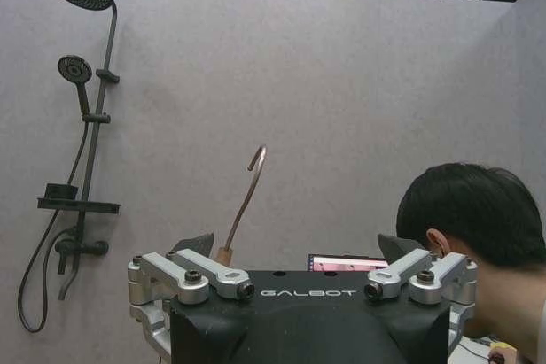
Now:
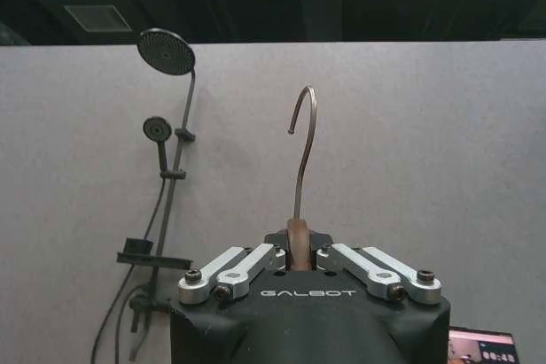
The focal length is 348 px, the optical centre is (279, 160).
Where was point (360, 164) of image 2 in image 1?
[286, 111]
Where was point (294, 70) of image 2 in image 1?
[225, 12]
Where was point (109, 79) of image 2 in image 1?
[14, 7]
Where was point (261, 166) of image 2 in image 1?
[190, 110]
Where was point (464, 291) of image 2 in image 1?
[371, 226]
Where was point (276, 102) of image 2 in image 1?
[206, 45]
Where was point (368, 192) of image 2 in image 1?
[293, 138]
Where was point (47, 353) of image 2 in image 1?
out of view
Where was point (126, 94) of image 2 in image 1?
[37, 27]
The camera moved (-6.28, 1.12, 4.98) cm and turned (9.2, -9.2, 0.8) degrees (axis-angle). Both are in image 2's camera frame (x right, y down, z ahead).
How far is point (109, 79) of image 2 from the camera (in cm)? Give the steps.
Match in image 1: (14, 7)
Lens distortion: small
With the camera's turn undone = (14, 7) rotated by (-9.2, 9.2, -0.8) degrees = (102, 84)
Disparity in x = 102 − 109 = -7 px, too small to triangulate
Depth ≈ 178.7 cm
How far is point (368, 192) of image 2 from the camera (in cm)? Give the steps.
Match in image 1: (293, 138)
Lens distortion: small
With the camera's turn undone = (293, 138) rotated by (-9.2, 9.2, -0.8) degrees = (350, 194)
Disparity in x = 350 − 368 = -18 px
Pixels from centre = 350 − 279 = 71 px
Depth = (focal length × move right − pixels from centre × move ahead) ÷ disparity = (348 × (-6.28) − 71 × 4.98) ÷ (-18) = (-2185.44 − 353.58) ÷ (-18) = -2539.02 ÷ (-18) = 141.1 cm
